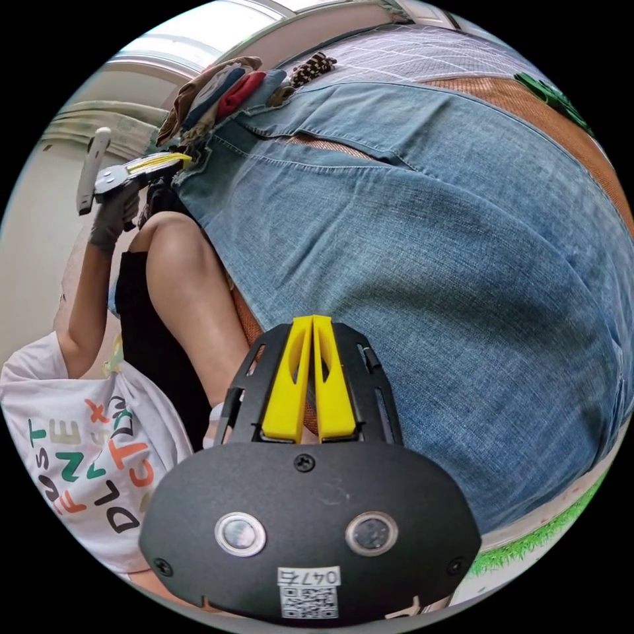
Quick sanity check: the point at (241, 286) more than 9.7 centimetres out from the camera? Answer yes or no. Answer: Yes
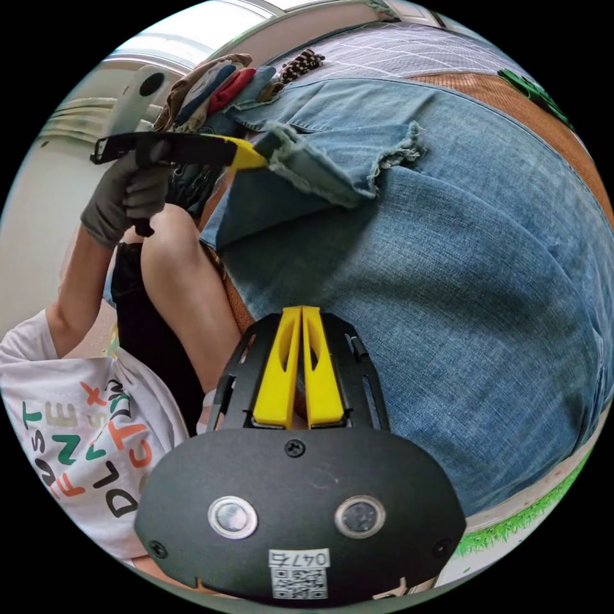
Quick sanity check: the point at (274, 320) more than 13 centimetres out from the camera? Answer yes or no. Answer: No
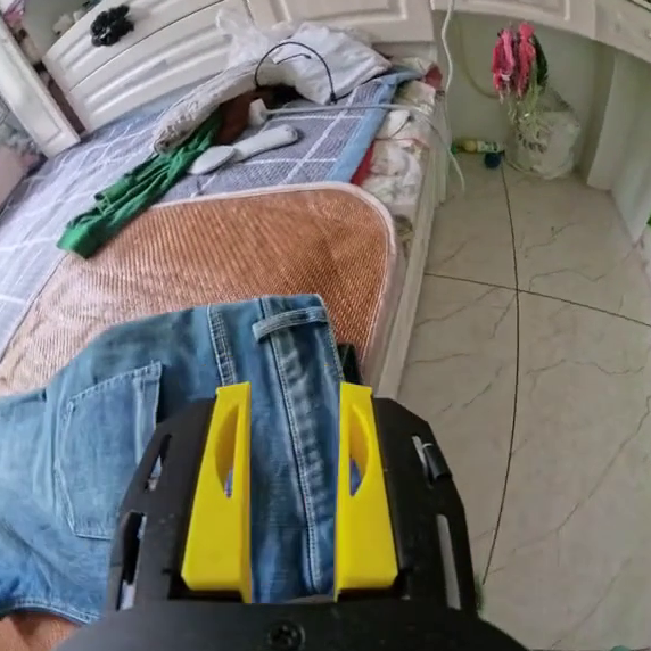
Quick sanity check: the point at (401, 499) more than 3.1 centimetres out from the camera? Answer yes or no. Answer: Yes
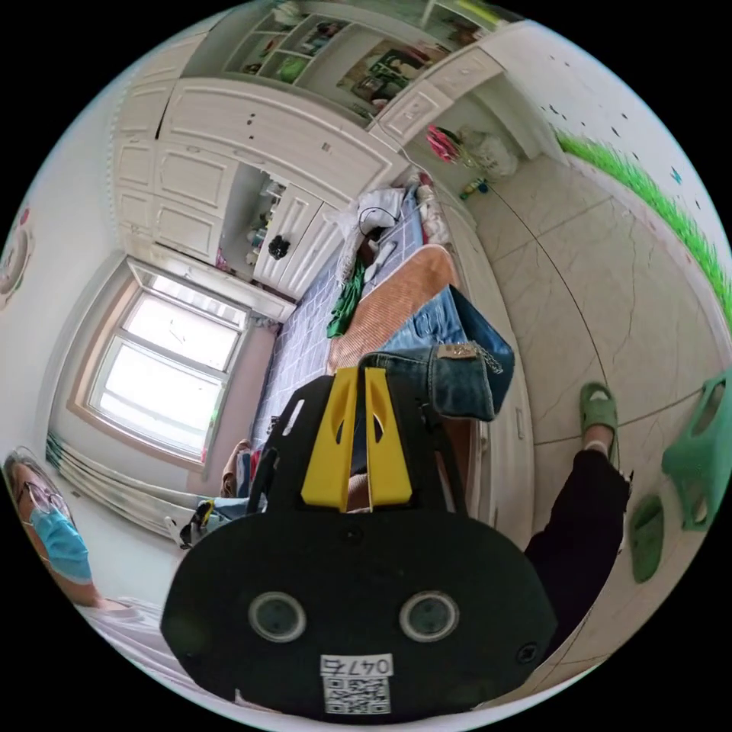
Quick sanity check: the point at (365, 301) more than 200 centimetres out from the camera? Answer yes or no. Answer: No
